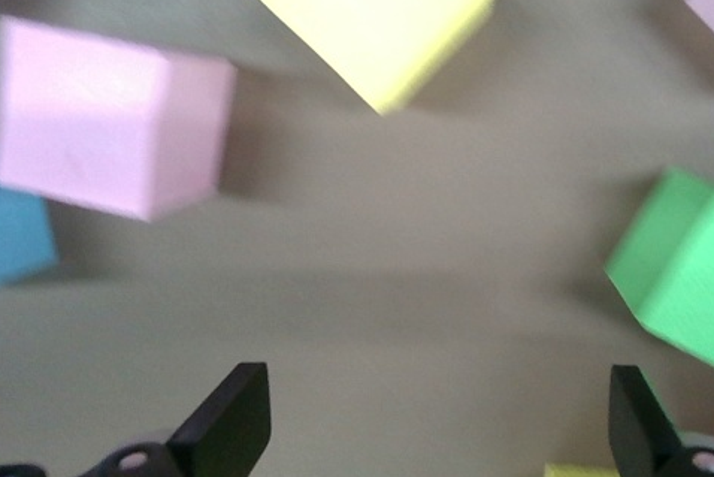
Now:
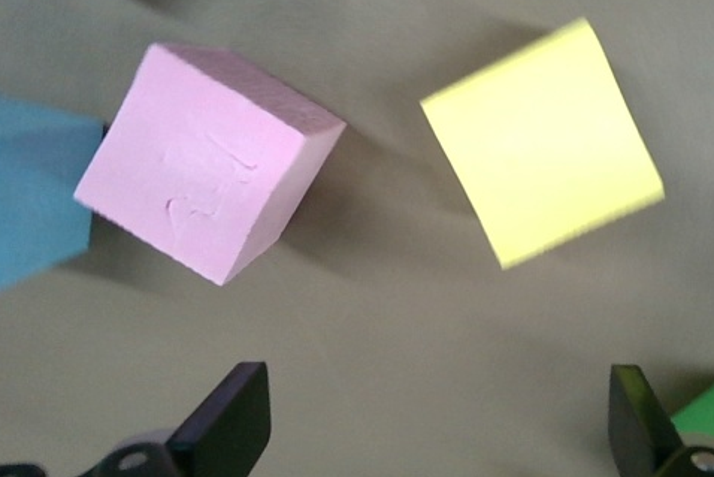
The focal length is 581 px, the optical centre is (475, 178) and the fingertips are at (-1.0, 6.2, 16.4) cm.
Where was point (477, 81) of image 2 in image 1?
out of view
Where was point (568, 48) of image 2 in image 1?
out of view
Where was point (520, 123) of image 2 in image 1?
out of view
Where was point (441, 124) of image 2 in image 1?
[274, 0]
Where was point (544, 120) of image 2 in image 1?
out of view
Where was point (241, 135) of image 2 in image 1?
[111, 76]
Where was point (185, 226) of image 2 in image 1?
[90, 168]
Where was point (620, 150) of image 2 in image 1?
out of view
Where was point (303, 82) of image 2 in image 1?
[181, 38]
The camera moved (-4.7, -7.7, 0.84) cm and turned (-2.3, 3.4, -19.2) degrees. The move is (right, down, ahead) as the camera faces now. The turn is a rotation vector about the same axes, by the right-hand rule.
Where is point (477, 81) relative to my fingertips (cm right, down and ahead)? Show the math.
Same point in image 1: out of view, so can't triangulate
Depth by eye ~ 18.4 cm
Right of the camera = (x - centre x) * depth / focal length = (477 - 475) * 18.4 / 581 = 0.1 cm
Down from the camera = (y - centre y) * depth / focal length = (81 - 178) * 18.4 / 581 = -3.1 cm
From the fingertips = (right, down, depth) - fingertips = (0.1, -3.1, 18.4) - (-1.0, 6.2, 16.4) = (1.1, -9.3, 2.0) cm
Between the fingers? no
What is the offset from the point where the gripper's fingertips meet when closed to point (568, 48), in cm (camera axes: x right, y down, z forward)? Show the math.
Same point in image 1: out of view, so can't triangulate
Depth by eye ~ 18.1 cm
Right of the camera = (x - centre x) * depth / focal length = (568 - 475) * 18.1 / 581 = 2.9 cm
Down from the camera = (y - centre y) * depth / focal length = (48 - 178) * 18.1 / 581 = -4.0 cm
From the fingertips = (right, down, depth) - fingertips = (2.9, -4.0, 18.1) - (-1.0, 6.2, 16.4) = (3.9, -10.2, 1.7) cm
Between the fingers? no
